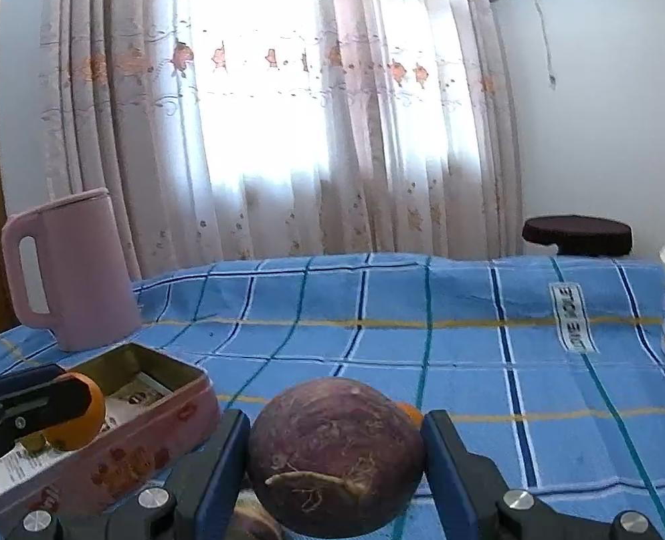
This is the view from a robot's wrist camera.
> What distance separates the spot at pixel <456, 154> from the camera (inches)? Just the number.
81.0
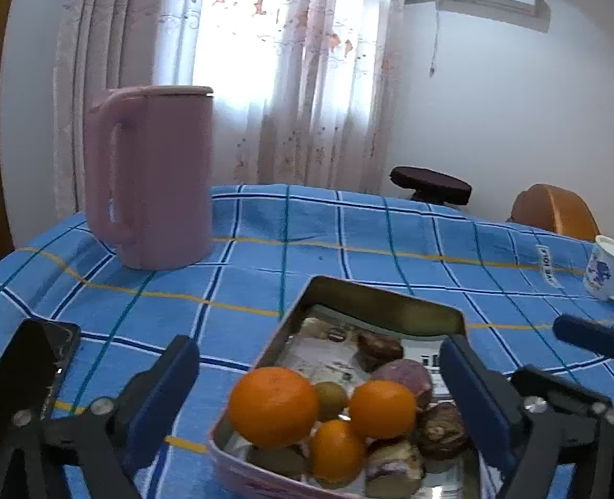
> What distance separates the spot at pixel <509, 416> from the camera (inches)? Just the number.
2.5
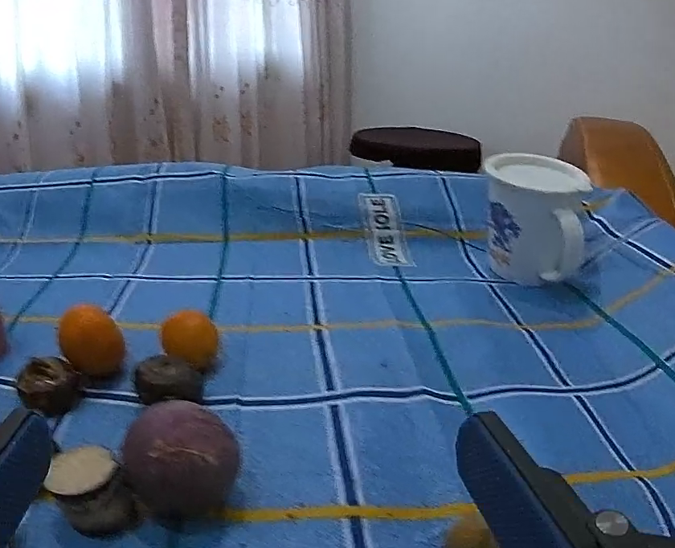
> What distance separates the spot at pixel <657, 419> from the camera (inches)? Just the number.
9.6
